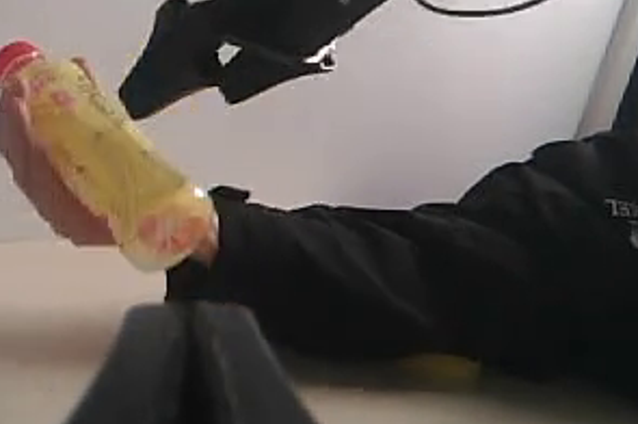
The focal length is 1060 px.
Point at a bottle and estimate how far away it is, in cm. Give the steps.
Pixel: (107, 161)
Edge pixels: (64, 180), (129, 120)
Apparent span = √((129 - 64)² + (180 - 120)²) = 88 px
Actual span ≈ 4.8 cm
Distance from the camera = focal length × actual span / apparent span = 1060 × 4.8 / 88 = 57.8 cm
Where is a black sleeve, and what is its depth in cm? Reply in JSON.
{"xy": [591, 262], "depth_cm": 78.3}
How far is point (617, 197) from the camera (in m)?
0.80
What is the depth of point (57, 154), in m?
0.58
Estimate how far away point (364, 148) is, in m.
1.14
